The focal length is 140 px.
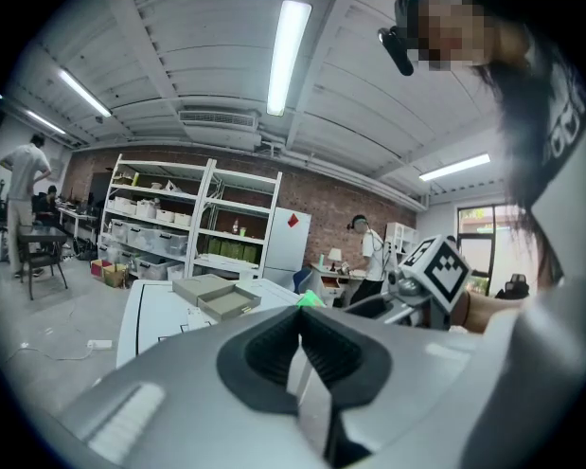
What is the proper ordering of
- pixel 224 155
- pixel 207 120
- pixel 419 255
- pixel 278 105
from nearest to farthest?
1. pixel 419 255
2. pixel 278 105
3. pixel 207 120
4. pixel 224 155

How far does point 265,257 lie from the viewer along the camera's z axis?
182.3 cm

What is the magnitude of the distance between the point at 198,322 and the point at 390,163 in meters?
3.29

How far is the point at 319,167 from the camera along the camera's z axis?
2384 mm

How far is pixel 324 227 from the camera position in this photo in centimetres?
270.5

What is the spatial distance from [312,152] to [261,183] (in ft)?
4.38

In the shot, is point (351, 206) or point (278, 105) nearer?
point (278, 105)

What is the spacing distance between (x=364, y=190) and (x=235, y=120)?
2791mm

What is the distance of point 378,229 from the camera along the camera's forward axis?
116.34 inches

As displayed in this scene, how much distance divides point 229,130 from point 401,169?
296.0cm

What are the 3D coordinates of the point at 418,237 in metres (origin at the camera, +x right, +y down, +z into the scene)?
(3.233, 0.066, 2.961)

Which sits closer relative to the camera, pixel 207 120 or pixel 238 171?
pixel 207 120

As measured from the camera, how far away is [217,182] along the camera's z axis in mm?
2175

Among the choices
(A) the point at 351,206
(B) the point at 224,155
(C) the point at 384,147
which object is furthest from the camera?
(A) the point at 351,206

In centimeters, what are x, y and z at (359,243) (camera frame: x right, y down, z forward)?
(140.5, 18.0, 285.9)

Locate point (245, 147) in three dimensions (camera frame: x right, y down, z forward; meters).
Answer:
(-0.824, -1.516, 2.201)

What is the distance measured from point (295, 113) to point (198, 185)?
6.473 ft

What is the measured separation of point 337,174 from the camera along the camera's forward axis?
2.47 m

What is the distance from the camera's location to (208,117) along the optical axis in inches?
61.77

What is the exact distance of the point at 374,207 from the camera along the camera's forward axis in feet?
9.63

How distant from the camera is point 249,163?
2402 millimetres

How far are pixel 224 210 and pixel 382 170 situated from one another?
309.1 centimetres
